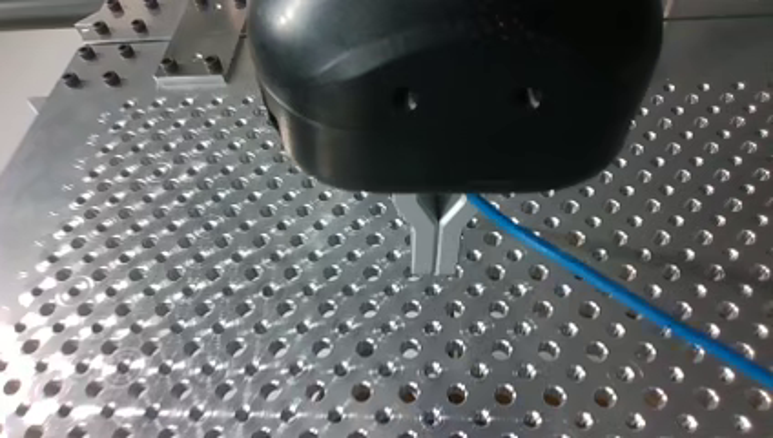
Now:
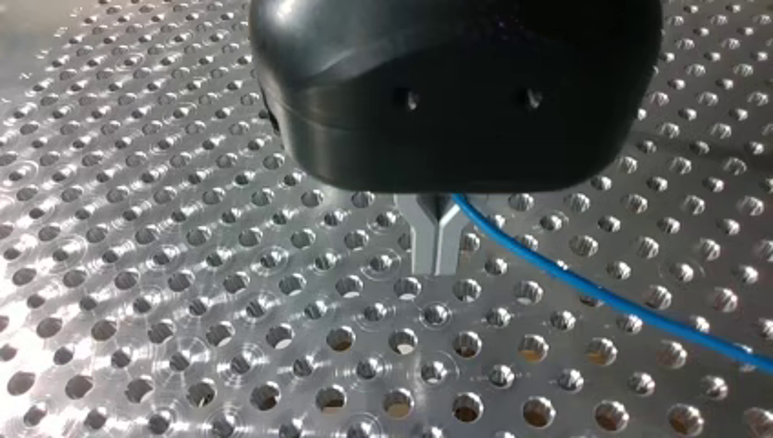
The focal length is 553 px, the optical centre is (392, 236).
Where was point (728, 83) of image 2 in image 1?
[669, 189]
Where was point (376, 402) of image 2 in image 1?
out of view
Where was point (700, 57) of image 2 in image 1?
[647, 163]
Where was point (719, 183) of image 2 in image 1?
[657, 289]
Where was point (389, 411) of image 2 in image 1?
out of view
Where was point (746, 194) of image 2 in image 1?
[679, 299]
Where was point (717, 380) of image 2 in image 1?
out of view
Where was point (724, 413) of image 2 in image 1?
out of view
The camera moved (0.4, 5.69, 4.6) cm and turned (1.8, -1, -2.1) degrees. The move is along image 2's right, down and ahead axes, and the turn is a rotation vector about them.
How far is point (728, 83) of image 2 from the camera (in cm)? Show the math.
Match in image 1: (669, 189)
Lens distortion: small
Without the rotation = (669, 189) rotated by (-1.8, 1, 2.1) degrees = (682, 217)
Parallax in y = 217 - 83 = 134 px
Pixels from centre = 217 - 236 = -19 px
Depth = (focal length · move down - pixels from centre · move ahead) / parallax = (553 · 5.69 - (-19) · 4.6) / 134 = (3146.57 - (-87.4)) / 134 = 3233.97 / 134 = 24.1 cm
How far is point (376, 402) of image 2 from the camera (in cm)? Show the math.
Match in image 1: out of view, so can't triangulate
Estimated depth ≈ 16.5 cm
